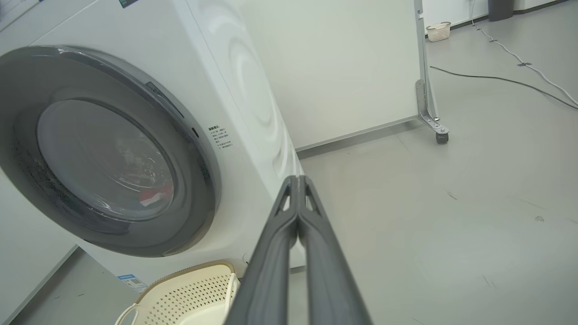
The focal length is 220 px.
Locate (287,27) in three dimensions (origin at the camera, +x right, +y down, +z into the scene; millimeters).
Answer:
(-6, -548, 799)

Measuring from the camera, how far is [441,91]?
127.0 cm

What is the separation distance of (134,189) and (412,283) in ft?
2.34

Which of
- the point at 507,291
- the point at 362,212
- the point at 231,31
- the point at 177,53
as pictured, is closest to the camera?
the point at 177,53

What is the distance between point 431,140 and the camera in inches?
36.41

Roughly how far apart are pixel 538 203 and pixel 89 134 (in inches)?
42.75

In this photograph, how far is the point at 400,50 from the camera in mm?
835

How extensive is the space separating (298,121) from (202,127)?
64.9cm

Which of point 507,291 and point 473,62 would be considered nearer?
point 507,291

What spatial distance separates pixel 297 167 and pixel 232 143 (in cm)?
49.3

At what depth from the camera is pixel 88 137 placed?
1.567 ft

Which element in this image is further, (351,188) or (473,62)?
(473,62)

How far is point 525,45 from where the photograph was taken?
1.37m

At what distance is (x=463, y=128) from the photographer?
0.91 m

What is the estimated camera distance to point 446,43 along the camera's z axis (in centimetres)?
203.2

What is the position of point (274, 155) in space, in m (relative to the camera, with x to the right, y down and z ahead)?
(-0.038, -0.065, 0.591)

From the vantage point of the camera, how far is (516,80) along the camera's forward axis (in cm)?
106.8

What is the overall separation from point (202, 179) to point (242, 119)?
0.450 feet

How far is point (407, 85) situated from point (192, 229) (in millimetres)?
956

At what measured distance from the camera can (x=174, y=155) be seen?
418mm

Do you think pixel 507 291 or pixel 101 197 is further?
pixel 101 197

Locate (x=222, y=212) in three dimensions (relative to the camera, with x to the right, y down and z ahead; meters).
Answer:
(-0.151, 0.076, 0.505)

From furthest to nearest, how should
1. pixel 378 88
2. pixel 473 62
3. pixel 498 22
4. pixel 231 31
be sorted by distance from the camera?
pixel 498 22 > pixel 473 62 > pixel 378 88 > pixel 231 31
